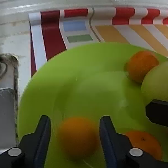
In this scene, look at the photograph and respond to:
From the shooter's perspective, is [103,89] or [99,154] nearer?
[99,154]

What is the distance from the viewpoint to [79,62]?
0.695 feet

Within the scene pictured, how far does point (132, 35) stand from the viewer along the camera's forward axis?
0.298m

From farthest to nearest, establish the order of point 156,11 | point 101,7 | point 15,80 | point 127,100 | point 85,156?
1. point 156,11
2. point 101,7
3. point 15,80
4. point 127,100
5. point 85,156

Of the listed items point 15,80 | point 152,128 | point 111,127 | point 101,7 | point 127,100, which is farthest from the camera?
point 101,7

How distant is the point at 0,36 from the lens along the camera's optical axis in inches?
10.67

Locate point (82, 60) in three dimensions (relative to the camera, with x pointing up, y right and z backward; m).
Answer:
(0.029, -0.002, -0.214)

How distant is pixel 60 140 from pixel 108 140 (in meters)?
0.058

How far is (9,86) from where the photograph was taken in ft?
0.725

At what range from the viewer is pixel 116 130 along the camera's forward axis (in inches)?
6.42

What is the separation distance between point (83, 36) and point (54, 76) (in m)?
0.123

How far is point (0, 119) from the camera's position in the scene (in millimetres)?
188

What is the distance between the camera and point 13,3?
0.252 m

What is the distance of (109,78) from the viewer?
0.209 metres

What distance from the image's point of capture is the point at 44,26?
28.6 cm

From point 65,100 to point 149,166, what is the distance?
0.408 feet

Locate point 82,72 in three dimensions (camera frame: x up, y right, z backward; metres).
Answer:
(0.014, -0.002, -0.206)

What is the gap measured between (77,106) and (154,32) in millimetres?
243

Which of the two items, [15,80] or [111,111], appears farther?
[15,80]

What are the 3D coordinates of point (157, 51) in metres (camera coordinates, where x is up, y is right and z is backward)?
(0.054, 0.126, -0.270)

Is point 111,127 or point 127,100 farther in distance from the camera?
point 127,100

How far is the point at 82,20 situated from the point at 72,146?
23.4 cm

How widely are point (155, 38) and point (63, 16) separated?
7.02 inches
